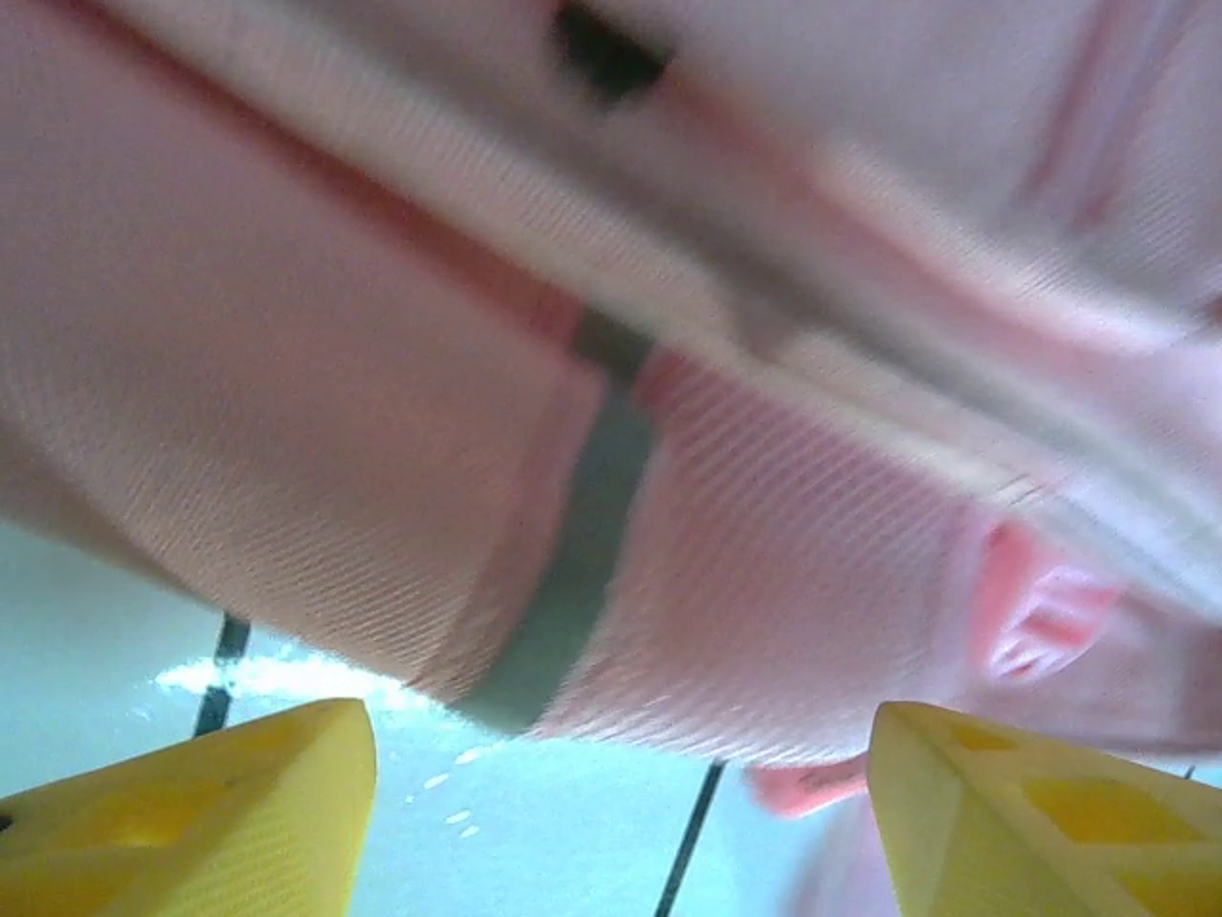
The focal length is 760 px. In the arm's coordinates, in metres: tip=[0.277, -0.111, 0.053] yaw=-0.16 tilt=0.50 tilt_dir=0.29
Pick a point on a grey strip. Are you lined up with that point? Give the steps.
Grey strip: pixel (573, 554)
Spot straight below the gripper: (618, 738)
Error right in the image ≈ -0.005 m
Error up in the image ≈ 0.025 m
Image right, in the arm's axes = (cos(yaw), sin(yaw)) = (cos(-0.16), sin(-0.16)) = (0.987, -0.159)
Image up, in the arm's axes = (-sin(yaw), cos(yaw)) = (0.159, 0.987)
Move = error right × image right + error up × image up = -0.005 × (0.987, -0.159) + 0.025 × (0.159, 0.987) = (-0.001, 0.025) m
Target = tip + move = (0.277, -0.111) + (-0.001, 0.025) = (0.276, -0.086) m
Distance to move = √((-0.001)² + 0.025²) = 0.025 m
Lined up (within 0.02 m)? 0.025 ≥ 0.02, so no
